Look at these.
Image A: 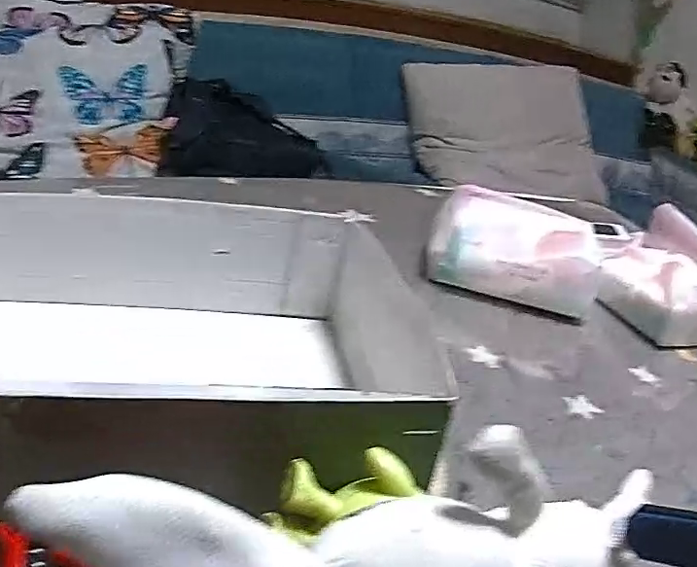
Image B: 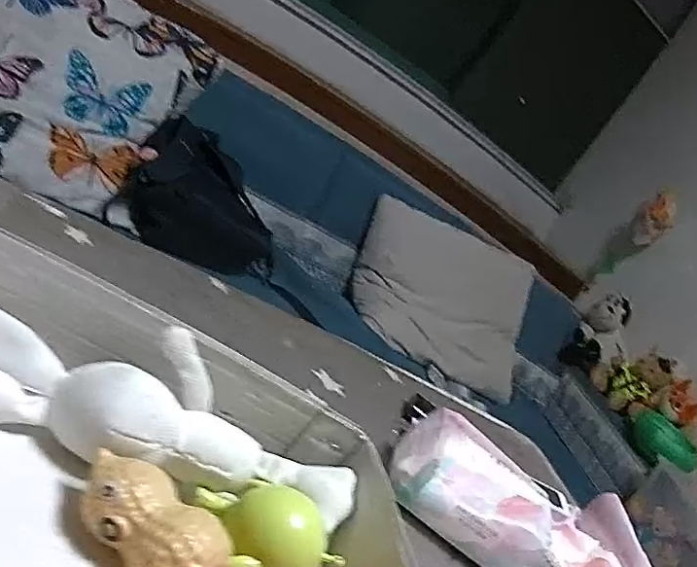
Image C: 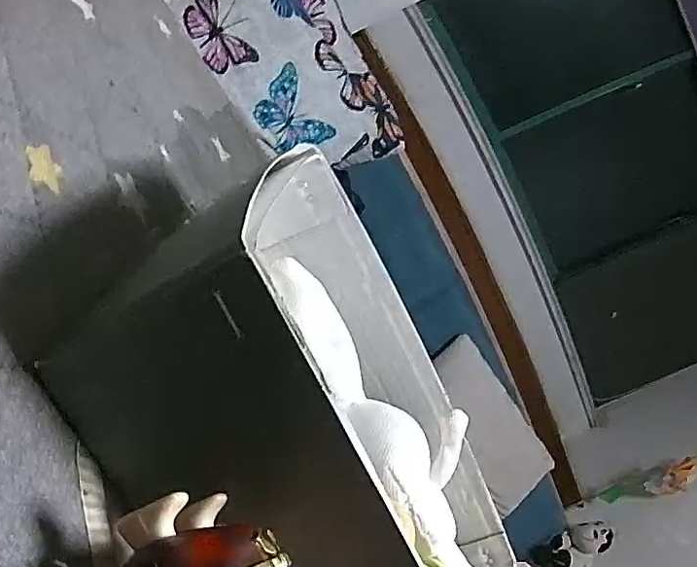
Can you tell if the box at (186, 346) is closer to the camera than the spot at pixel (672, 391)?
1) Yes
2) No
1
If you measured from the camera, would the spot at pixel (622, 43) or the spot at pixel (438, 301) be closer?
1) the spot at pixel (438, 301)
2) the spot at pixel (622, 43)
1
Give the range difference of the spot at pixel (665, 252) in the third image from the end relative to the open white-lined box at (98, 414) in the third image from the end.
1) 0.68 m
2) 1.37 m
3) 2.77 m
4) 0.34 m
4
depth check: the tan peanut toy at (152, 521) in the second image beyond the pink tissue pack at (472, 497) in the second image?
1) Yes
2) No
2
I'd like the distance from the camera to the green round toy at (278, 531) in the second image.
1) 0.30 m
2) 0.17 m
1
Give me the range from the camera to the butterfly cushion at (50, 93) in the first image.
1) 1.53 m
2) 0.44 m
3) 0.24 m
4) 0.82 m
1
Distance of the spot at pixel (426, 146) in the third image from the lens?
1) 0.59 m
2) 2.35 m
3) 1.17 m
2
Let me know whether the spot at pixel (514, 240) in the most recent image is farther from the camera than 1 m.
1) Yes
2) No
1
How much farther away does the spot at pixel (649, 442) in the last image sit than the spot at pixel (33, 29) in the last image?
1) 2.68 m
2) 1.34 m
1
